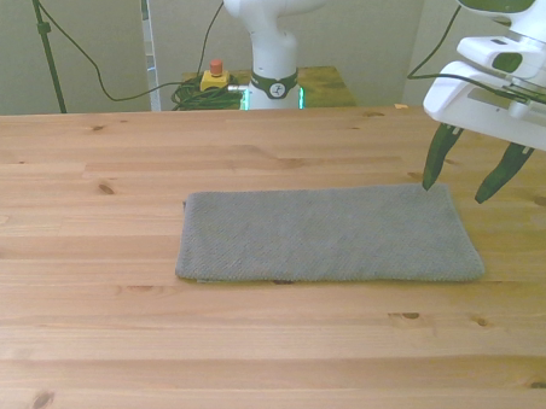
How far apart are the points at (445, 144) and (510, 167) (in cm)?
10.3
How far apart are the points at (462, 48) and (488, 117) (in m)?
0.092
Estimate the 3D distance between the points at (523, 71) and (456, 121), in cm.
8.9
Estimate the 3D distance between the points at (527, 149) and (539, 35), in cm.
15.9
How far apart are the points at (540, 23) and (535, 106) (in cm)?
10.7
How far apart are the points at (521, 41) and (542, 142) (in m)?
0.146
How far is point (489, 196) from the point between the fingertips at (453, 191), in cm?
4.7
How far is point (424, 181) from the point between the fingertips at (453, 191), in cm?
4.8
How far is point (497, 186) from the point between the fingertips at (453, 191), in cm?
5.4
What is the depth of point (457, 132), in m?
0.599
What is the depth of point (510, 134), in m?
0.595
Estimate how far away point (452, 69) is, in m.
0.573
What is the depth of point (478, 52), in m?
0.546
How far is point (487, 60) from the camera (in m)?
0.536
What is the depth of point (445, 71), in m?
0.583
